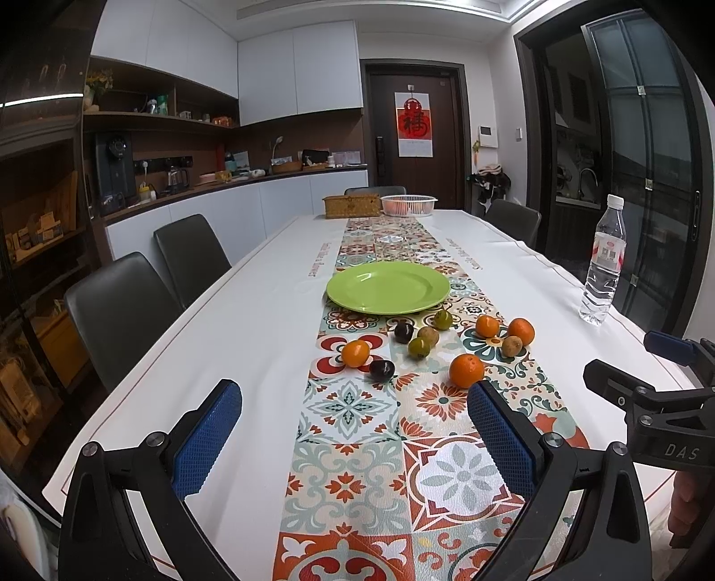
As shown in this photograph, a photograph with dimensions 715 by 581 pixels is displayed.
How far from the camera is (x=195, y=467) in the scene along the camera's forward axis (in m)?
0.064

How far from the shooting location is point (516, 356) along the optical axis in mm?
308

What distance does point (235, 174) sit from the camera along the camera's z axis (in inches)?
82.55

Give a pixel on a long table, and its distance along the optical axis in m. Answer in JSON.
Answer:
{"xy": [250, 321], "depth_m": 0.441}

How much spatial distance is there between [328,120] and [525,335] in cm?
237.5

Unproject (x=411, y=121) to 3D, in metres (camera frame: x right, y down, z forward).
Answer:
(0.535, -1.713, 2.134)

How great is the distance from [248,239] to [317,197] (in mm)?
645

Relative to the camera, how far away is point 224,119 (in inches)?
66.40

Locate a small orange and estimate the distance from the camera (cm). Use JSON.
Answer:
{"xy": [355, 353], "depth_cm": 31.3}

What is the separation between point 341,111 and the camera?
1.770 meters

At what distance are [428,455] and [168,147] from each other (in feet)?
6.820

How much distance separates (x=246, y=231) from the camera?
5.893 ft

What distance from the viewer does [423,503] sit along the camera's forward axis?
0.550 feet

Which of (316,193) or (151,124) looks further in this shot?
(316,193)

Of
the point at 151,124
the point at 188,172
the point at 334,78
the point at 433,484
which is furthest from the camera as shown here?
the point at 334,78

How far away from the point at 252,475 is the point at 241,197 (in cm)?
185.5

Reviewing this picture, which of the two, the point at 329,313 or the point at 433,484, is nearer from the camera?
the point at 433,484

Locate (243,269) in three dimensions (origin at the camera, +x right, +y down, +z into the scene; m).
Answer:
(-0.292, -0.090, 0.680)

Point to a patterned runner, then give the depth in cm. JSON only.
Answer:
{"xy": [358, 429], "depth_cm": 24.3}

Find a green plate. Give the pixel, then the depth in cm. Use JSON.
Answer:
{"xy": [388, 286], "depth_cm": 50.6}

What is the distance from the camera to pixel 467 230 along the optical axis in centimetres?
91.4
